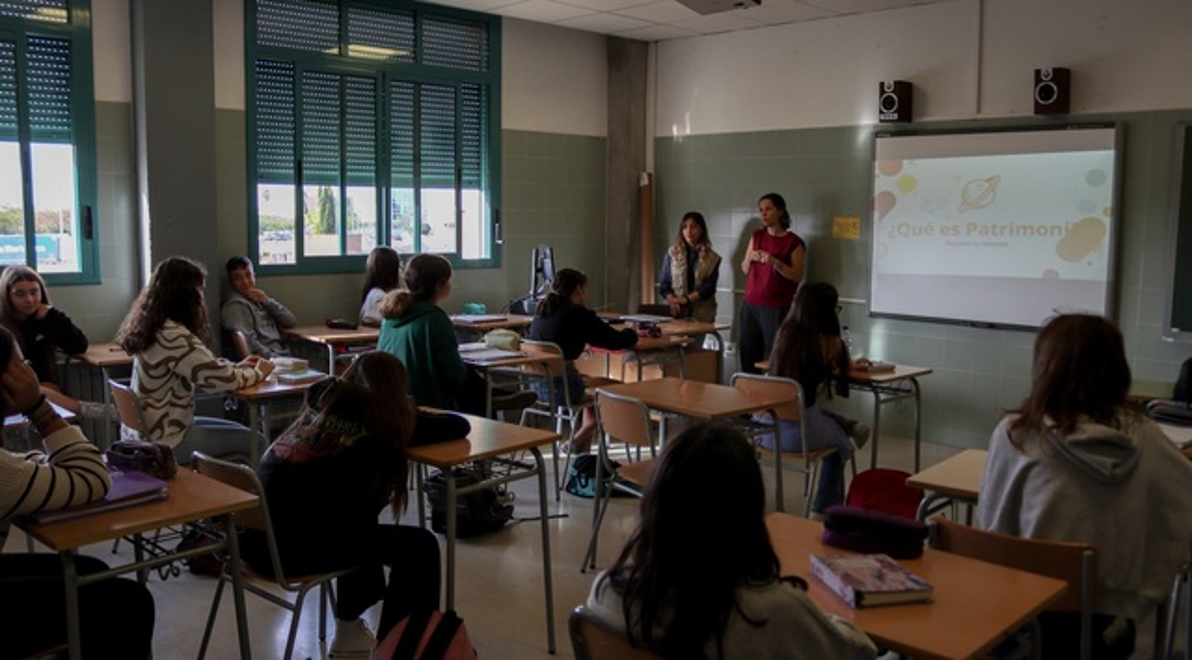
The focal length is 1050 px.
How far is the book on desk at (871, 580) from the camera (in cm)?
215.8
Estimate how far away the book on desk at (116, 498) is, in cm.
269.7
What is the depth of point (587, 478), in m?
5.684
